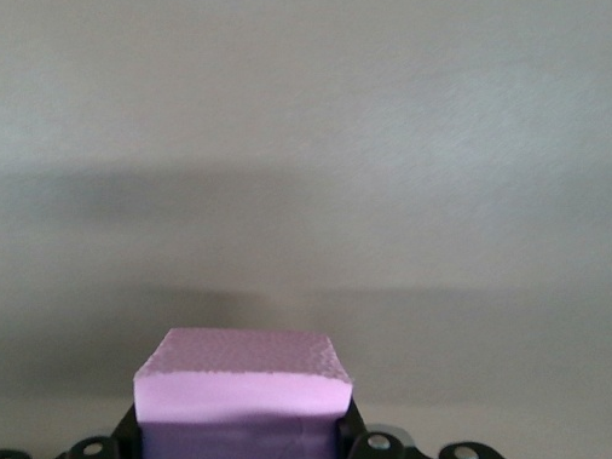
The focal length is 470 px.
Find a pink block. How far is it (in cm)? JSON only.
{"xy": [240, 408], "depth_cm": 12.6}
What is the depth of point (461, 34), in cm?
24.4
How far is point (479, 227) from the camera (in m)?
0.26
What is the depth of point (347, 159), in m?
0.26
